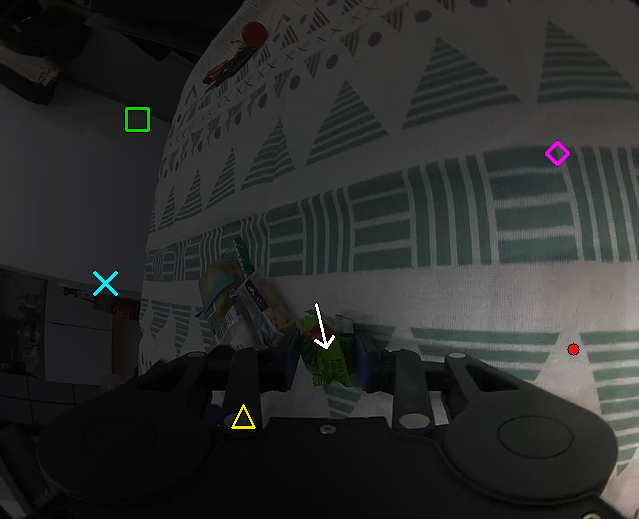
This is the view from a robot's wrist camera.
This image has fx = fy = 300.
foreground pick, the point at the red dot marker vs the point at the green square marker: The point at the red dot marker
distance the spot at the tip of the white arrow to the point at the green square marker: 164.2 cm
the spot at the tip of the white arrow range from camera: 12.7 cm
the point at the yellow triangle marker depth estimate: 5.7 cm
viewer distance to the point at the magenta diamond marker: 10.2 cm
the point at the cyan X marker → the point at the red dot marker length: 147.5 cm
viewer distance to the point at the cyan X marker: 106.5 cm
